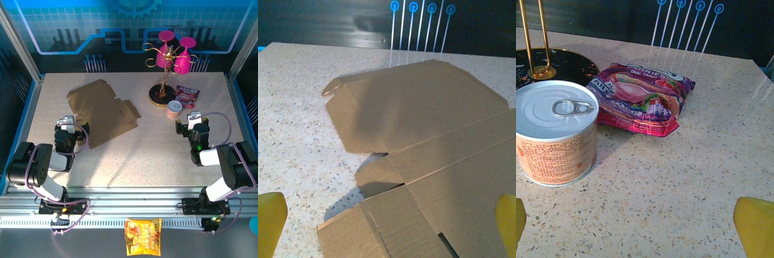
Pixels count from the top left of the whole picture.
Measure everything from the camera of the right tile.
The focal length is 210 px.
Advance the TCP 4 cm along its approach direction: would it remain short of the upright can at (552,132)? Answer: yes
In this wrist-cam shot, is the upright can at (552,132) on the left or the right side of the fingers? Answer: I'm going with left.
Please say distance from gripper finger tip until the purple snack packet at (640,99). Roughly is fine. Answer: About 16 cm.
